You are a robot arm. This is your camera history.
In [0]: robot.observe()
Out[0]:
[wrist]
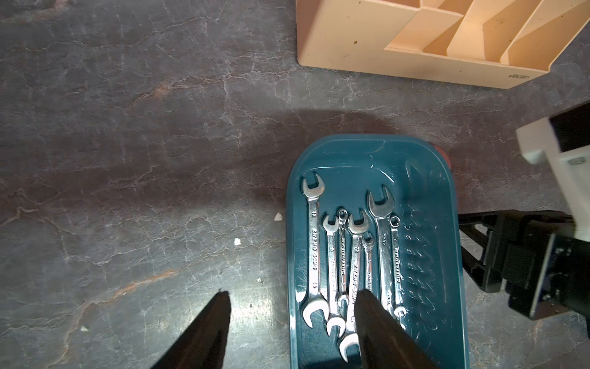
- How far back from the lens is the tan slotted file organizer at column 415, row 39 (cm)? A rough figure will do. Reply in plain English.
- The tan slotted file organizer at column 415, row 39 appears at a camera distance of 25 centimetres.
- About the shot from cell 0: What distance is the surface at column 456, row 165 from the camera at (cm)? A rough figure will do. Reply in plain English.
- The surface at column 456, row 165 has a depth from the camera of 29 centimetres.
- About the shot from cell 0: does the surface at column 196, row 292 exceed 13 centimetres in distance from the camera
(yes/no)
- yes
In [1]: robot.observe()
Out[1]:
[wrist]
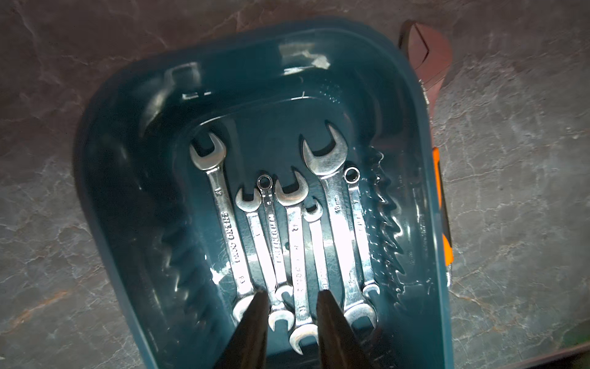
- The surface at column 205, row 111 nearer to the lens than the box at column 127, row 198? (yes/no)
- no
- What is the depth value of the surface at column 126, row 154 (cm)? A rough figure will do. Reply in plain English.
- In camera coordinates, the surface at column 126, row 154 has a depth of 11 centimetres.
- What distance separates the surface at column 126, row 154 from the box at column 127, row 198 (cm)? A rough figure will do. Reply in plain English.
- Taking depth into account, the surface at column 126, row 154 and the box at column 127, row 198 are 2 centimetres apart.
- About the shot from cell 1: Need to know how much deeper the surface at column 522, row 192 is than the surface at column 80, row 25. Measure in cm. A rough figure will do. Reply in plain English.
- Relative to the surface at column 80, row 25, the surface at column 522, row 192 is further back by 5 centimetres.
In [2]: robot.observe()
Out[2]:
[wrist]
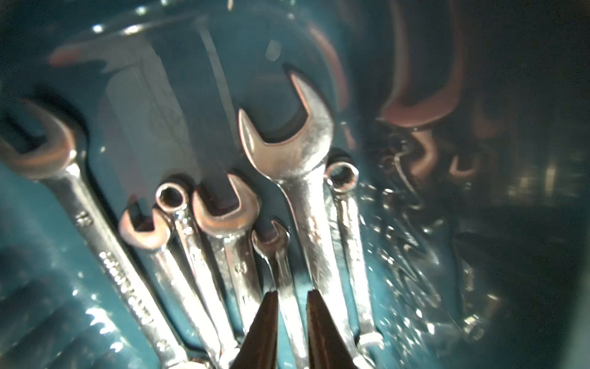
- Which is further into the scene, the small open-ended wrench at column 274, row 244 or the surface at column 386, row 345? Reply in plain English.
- Comparing how far the small open-ended wrench at column 274, row 244 and the surface at column 386, row 345 are from the camera, the farther is the surface at column 386, row 345.
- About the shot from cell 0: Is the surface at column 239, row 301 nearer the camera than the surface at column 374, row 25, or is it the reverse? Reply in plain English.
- Checking the surface at column 239, row 301 against the surface at column 374, row 25, the one with less depth is the surface at column 374, row 25.
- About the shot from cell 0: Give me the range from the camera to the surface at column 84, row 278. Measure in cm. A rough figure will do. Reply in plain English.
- The depth of the surface at column 84, row 278 is 18 centimetres.
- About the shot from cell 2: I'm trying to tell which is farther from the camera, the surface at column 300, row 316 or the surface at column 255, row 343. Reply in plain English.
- Of the surface at column 300, row 316 and the surface at column 255, row 343, the one sitting further away is the surface at column 300, row 316.
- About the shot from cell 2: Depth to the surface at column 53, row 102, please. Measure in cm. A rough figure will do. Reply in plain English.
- Seen from the camera, the surface at column 53, row 102 lies at a depth of 7 centimetres.
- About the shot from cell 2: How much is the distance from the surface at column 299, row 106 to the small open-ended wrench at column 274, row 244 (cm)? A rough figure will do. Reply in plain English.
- The direct distance between the surface at column 299, row 106 and the small open-ended wrench at column 274, row 244 works out to 6 centimetres.
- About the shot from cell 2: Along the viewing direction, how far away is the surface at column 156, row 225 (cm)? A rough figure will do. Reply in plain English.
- The depth at the surface at column 156, row 225 is 9 centimetres.
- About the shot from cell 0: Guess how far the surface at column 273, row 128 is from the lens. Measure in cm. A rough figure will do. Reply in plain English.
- The z-distance from the camera to the surface at column 273, row 128 is 23 centimetres.
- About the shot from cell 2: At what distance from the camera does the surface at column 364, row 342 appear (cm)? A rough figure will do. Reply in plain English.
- The depth at the surface at column 364, row 342 is 12 centimetres.
